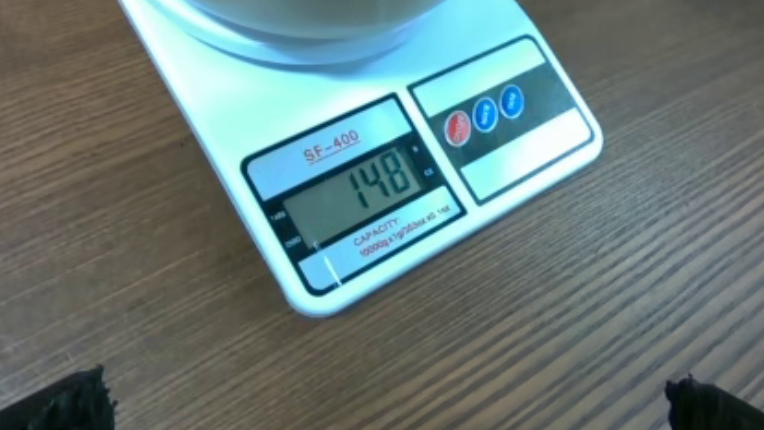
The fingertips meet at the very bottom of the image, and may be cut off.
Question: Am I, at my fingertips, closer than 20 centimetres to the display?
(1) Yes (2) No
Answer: 1

